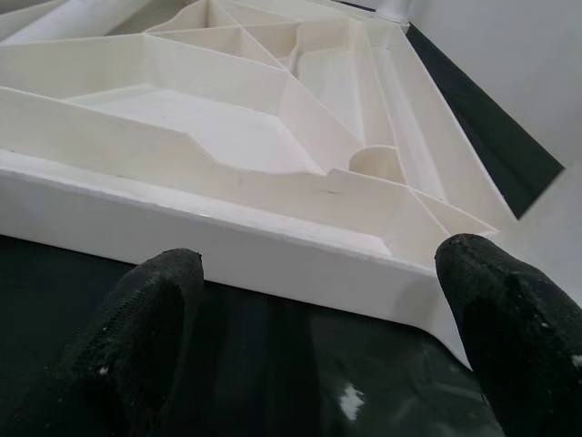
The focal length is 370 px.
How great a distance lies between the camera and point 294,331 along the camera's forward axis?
14.9cm

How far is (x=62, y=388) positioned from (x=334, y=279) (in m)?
0.10

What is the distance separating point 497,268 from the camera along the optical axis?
0.246ft

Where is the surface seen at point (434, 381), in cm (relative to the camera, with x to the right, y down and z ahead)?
(5.9, 6.8, 15.0)

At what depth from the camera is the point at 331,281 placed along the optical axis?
0.14m

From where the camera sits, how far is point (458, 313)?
8.8 cm

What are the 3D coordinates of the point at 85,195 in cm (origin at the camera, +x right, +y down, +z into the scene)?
(-6.7, -0.6, 12.1)

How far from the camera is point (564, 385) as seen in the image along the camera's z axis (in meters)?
0.06

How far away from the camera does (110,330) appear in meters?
0.06

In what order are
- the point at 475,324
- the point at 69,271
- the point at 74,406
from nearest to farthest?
1. the point at 74,406
2. the point at 475,324
3. the point at 69,271

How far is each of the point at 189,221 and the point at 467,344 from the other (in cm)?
8.7

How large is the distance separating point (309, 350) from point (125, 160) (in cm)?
10.8

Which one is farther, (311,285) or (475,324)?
(311,285)

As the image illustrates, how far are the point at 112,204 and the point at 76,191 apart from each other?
12 millimetres

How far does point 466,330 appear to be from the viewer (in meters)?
0.08

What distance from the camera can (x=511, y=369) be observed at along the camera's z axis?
0.226 feet

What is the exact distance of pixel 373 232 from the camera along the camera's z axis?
0.582 feet

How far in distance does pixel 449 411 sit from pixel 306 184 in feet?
0.35

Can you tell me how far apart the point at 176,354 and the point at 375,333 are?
101 millimetres

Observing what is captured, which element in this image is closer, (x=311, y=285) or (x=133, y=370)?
(x=133, y=370)

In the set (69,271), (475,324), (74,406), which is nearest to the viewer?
(74,406)

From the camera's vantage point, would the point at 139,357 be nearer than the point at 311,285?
Yes

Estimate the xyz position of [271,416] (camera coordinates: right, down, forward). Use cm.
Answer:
(-0.7, 6.9, 12.6)
